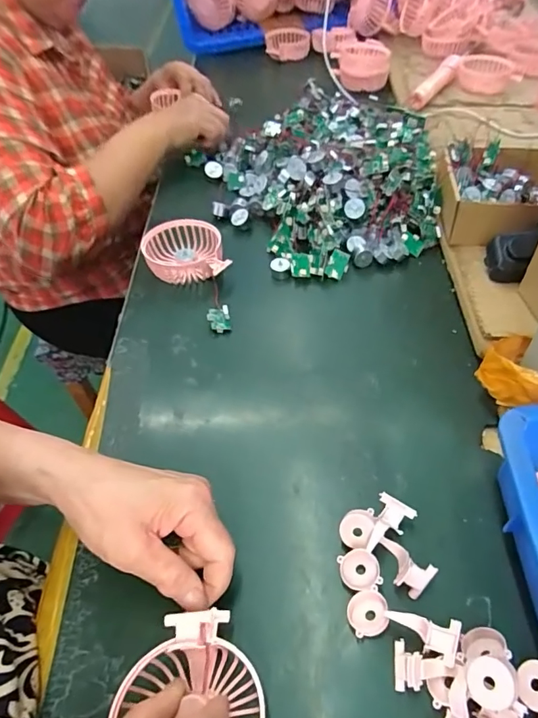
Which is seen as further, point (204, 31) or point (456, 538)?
point (204, 31)

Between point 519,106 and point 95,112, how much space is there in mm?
678

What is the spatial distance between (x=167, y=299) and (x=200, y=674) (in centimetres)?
39.5

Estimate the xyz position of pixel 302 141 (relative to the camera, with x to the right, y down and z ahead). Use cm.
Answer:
(5.2, -28.6, 67.8)

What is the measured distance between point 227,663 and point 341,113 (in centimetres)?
69.7

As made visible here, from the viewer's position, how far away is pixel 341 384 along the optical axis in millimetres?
446

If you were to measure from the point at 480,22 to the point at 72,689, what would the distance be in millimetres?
1118

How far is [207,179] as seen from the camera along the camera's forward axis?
2.433 feet

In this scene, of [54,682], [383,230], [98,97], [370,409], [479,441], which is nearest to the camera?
[54,682]

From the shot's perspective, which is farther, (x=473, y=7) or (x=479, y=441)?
(x=473, y=7)

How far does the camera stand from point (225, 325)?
1.682 ft

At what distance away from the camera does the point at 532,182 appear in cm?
57.6

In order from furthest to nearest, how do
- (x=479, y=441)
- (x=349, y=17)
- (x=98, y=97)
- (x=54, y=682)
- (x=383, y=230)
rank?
(x=349, y=17)
(x=98, y=97)
(x=383, y=230)
(x=479, y=441)
(x=54, y=682)

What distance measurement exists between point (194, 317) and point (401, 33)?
0.80 m

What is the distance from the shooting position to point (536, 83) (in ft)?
2.73

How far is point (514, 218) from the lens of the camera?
509mm

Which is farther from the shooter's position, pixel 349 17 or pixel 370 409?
pixel 349 17

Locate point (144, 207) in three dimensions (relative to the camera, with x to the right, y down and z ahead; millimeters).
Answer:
(-194, -235, 835)

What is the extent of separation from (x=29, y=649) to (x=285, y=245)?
46.8 cm

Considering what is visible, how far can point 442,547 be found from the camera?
0.33 metres

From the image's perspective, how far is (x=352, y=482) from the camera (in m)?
0.37

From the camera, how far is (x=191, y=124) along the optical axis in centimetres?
71.4

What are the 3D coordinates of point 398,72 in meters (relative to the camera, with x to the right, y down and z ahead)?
(0.242, -0.505, 0.898)
